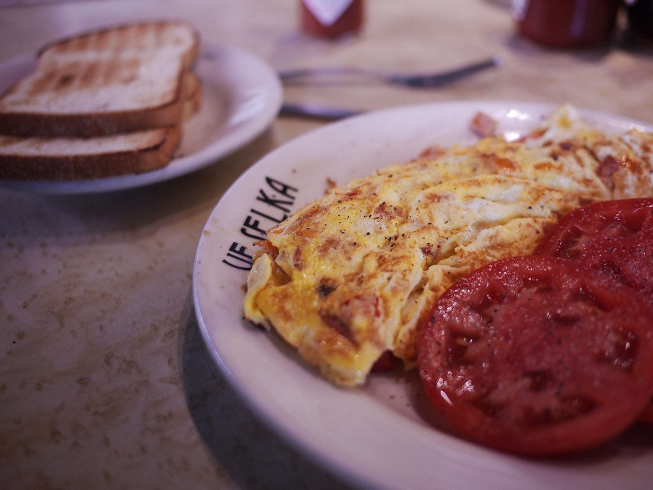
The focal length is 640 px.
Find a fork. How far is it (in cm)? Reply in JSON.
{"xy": [392, 78], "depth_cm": 46.7}
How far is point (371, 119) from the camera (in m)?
0.36
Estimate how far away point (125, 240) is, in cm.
33.2
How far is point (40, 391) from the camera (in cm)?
26.5
